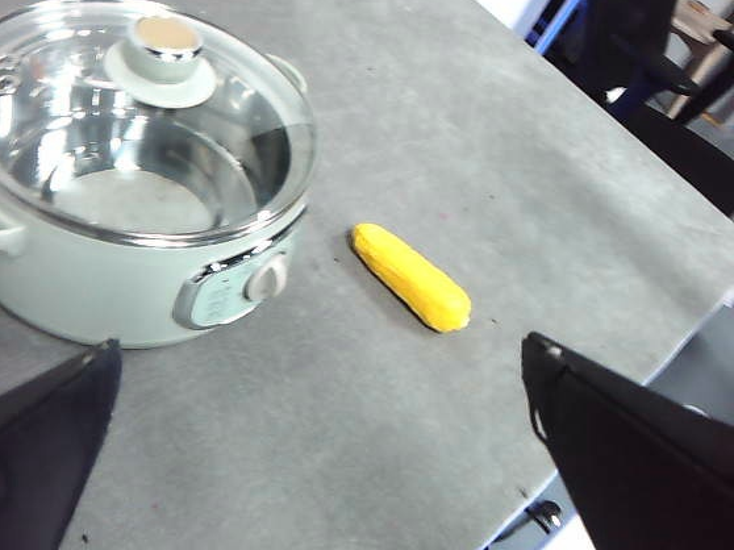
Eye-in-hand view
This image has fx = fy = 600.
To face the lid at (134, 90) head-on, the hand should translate 12 centimeters left and 3 centimeters up.
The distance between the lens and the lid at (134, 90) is 37 centimeters.
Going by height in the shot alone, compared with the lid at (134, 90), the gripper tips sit lower.
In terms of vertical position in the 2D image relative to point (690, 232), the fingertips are further down.
